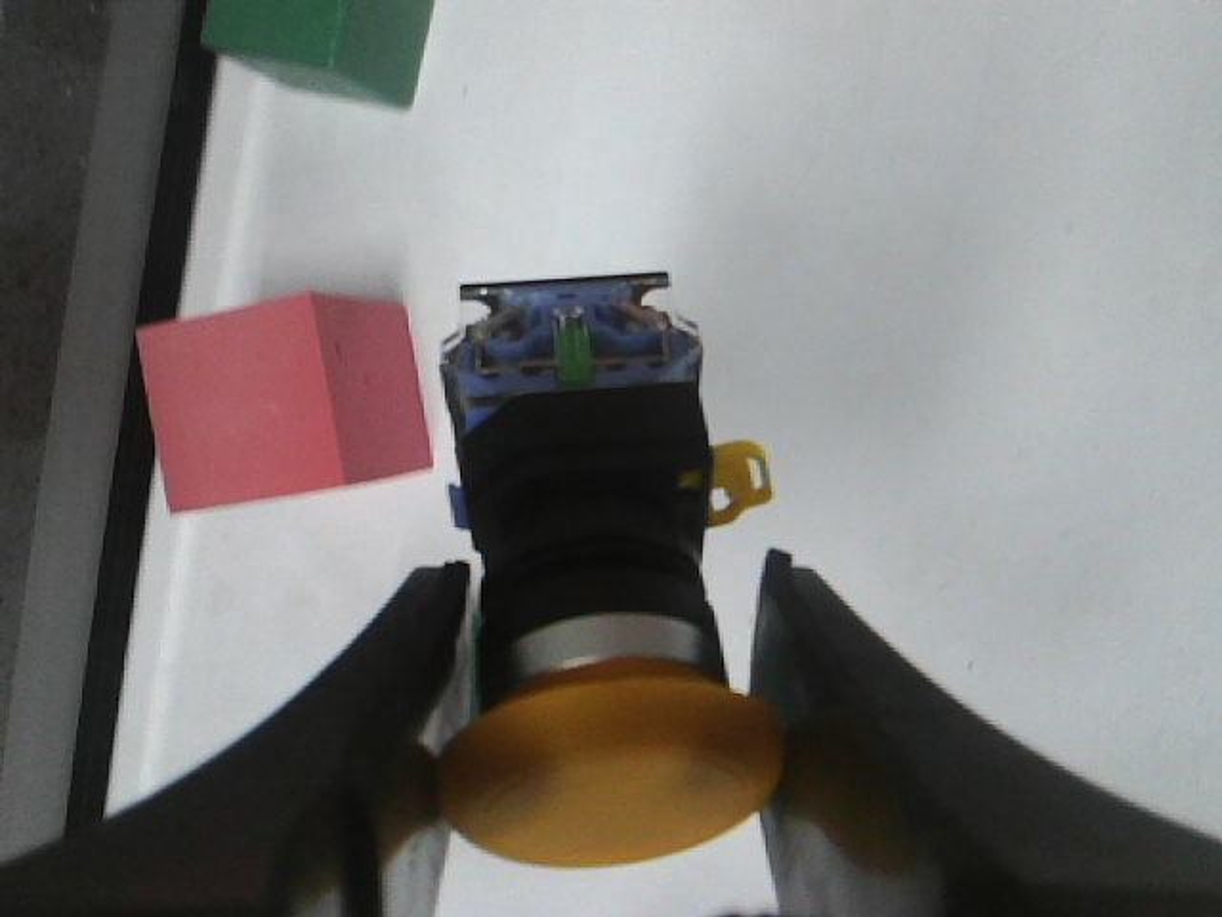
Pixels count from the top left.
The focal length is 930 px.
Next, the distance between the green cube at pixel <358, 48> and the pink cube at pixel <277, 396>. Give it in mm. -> Approximately 108 millimetres
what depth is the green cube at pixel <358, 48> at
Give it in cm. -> Approximately 28.4 centimetres
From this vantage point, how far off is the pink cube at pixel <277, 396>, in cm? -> Approximately 27.3 centimetres
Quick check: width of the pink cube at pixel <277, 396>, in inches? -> Approximately 2.2 inches
